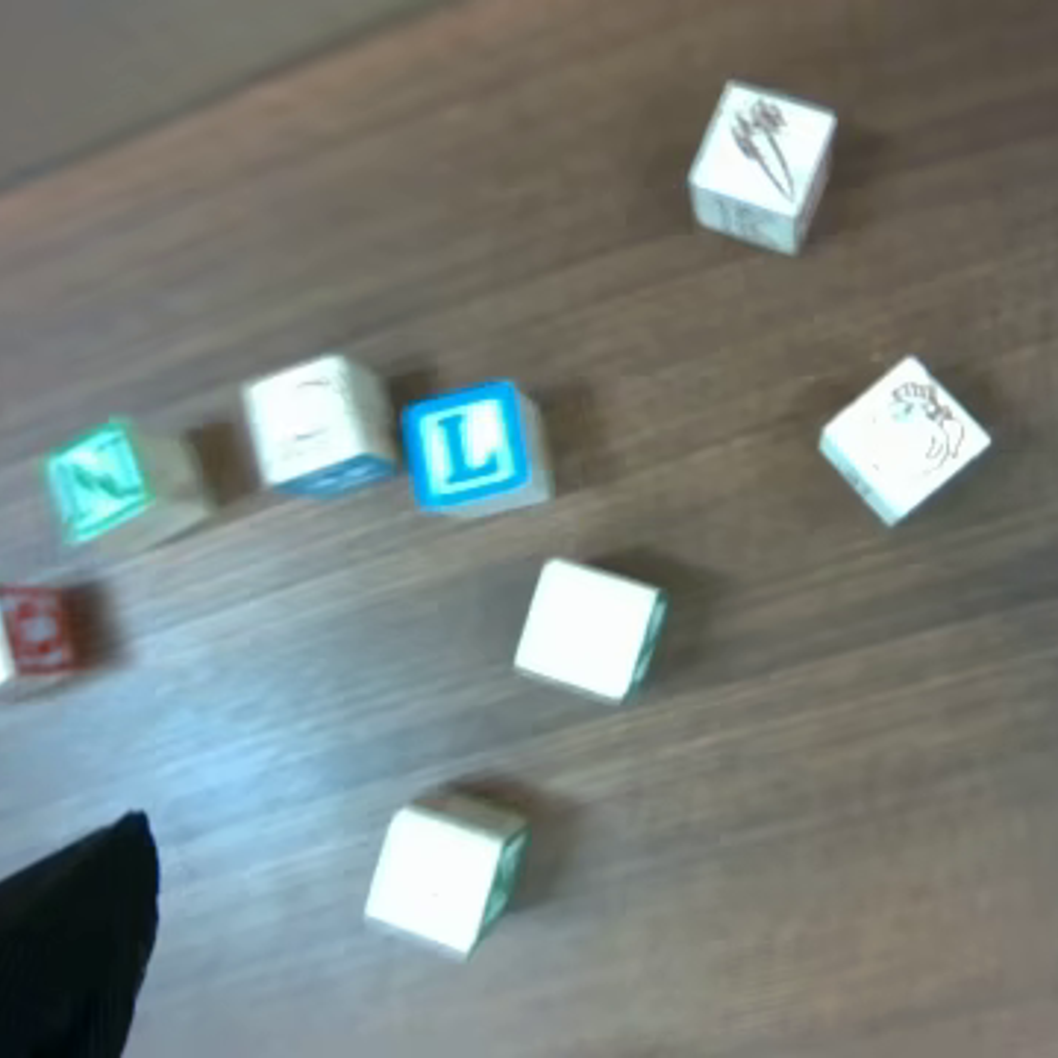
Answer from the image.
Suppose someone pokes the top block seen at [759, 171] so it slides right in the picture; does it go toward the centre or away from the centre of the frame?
away from the centre
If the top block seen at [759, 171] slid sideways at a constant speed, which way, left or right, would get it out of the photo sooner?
right
